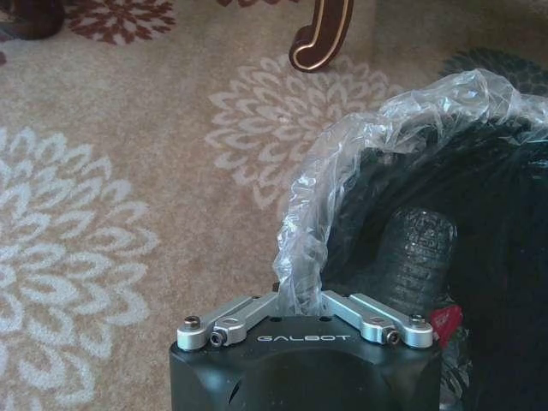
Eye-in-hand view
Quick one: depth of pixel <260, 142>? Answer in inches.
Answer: The distance between the lens and pixel <260, 142> is 23.6 inches.
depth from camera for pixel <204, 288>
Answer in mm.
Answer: From the lens, pixel <204, 288> is about 459 millimeters away.
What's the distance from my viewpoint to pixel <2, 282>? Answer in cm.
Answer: Pixel <2, 282> has a depth from the camera of 42.3 centimeters.
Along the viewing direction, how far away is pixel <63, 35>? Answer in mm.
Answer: The distance between the lens and pixel <63, 35> is 651 millimeters.
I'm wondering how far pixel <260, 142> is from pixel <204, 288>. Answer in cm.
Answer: The estimated distance from pixel <260, 142> to pixel <204, 288> is 27.6 centimeters.
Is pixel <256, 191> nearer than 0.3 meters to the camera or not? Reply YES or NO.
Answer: NO.
